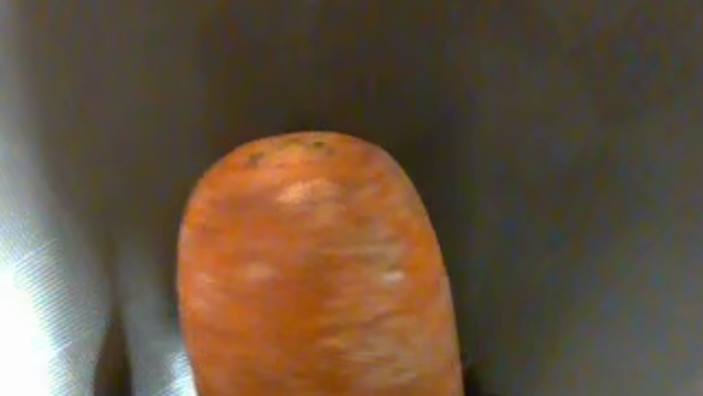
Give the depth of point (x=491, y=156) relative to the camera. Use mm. 87
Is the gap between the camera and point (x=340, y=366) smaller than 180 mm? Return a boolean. true
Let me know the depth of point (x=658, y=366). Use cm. 9.7
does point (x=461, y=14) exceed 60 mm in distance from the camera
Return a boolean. true
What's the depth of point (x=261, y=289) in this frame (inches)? 2.9
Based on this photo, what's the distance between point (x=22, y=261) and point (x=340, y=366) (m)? 0.044
